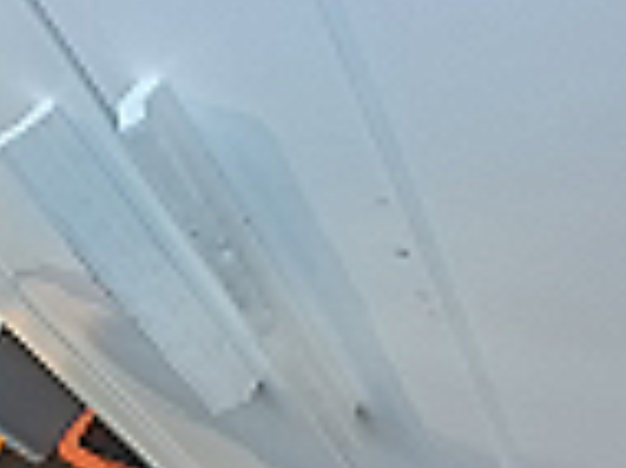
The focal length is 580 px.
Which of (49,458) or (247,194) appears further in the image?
(49,458)

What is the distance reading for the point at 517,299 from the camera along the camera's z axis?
195 millimetres

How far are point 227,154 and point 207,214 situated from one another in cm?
2.3

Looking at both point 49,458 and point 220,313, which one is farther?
point 49,458

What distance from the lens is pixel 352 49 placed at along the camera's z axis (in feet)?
0.514

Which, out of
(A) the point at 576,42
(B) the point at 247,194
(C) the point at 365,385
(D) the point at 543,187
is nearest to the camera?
(A) the point at 576,42

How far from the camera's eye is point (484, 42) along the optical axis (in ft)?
0.460

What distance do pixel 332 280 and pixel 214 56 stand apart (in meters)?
0.101

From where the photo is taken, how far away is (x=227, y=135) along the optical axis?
20.2cm

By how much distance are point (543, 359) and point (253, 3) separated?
14.9 cm

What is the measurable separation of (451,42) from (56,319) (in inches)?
16.68

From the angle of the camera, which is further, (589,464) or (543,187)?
(589,464)

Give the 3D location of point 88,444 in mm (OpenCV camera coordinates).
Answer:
(-578, 550, 1411)

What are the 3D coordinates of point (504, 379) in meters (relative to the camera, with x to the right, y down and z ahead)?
(0.069, 0.054, 0.228)

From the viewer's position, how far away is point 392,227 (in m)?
0.198

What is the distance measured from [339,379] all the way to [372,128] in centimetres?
16.0

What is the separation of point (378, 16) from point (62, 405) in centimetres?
156.4

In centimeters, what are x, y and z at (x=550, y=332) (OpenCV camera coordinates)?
(7.4, 3.2, 19.9)

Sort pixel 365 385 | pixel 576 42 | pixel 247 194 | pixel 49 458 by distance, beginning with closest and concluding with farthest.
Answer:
1. pixel 576 42
2. pixel 247 194
3. pixel 365 385
4. pixel 49 458

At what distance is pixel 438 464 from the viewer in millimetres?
307

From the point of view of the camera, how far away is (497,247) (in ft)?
0.600

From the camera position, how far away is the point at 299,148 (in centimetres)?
19.1

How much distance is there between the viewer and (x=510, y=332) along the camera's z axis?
0.682ft
